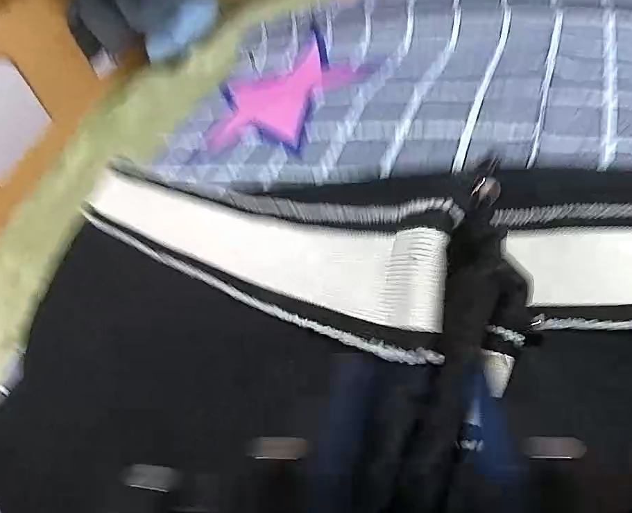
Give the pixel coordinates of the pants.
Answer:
(198, 376)

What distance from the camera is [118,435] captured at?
0.163m

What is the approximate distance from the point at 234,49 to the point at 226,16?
0.924ft

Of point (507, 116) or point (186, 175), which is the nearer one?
point (507, 116)

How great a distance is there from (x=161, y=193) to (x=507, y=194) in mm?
197

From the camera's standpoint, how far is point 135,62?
69.8cm

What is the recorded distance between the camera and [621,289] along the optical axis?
11.4 cm

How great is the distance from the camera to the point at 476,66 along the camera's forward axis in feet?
0.870

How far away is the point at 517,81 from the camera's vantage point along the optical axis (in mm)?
238

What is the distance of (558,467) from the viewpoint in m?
0.064

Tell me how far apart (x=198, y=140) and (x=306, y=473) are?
13.49 inches

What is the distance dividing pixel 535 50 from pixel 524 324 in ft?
0.757

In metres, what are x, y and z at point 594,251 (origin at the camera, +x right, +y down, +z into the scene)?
(0.094, -0.002, 0.124)

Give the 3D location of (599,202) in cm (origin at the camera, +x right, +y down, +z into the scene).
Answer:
(10.1, -2.0, 12.9)

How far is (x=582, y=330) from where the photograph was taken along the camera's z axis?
0.386ft

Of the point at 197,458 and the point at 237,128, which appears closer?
the point at 197,458

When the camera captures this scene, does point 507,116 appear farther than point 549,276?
Yes

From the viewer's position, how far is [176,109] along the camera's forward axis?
0.466 m
